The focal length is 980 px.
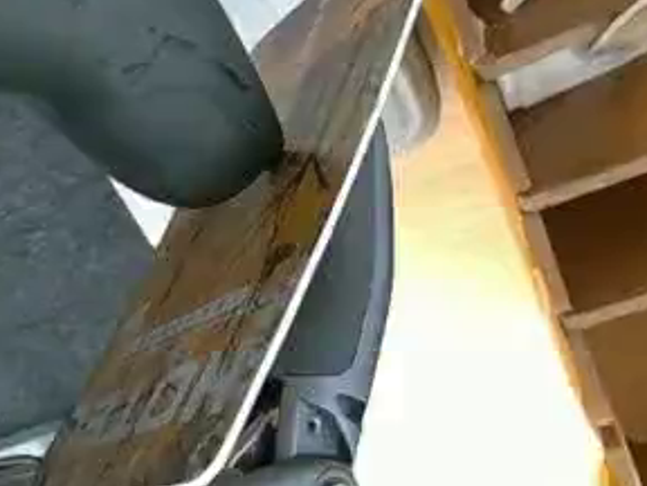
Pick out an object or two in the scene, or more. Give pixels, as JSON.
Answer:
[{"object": "card", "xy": [281, 190]}]

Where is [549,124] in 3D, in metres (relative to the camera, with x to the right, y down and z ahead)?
(0.045, -0.023, 0.201)

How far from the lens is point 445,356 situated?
0.337 m

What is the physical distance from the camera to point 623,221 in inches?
8.17

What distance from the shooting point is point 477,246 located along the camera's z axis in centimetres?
31.0

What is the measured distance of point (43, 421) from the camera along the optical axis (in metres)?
1.405

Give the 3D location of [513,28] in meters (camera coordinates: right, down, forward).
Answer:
(0.035, -0.040, 0.187)

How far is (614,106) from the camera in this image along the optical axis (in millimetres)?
197

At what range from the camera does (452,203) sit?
0.301 metres

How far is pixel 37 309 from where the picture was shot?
4.139 feet

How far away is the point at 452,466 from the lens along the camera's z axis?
1.218 ft

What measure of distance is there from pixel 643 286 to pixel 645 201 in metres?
0.026
